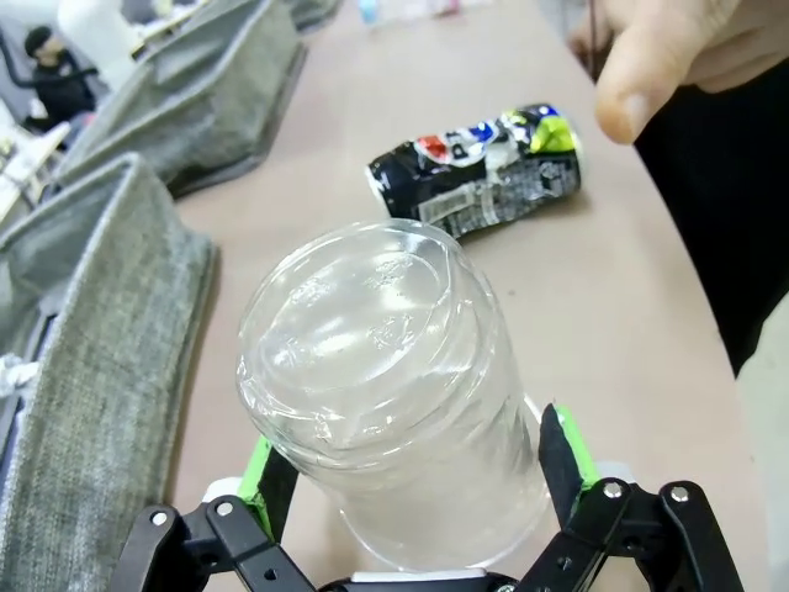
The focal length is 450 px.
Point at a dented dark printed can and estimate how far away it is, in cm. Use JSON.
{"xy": [481, 167], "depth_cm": 21.4}
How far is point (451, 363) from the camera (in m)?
0.091
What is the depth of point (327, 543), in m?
0.162
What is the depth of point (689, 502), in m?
0.078
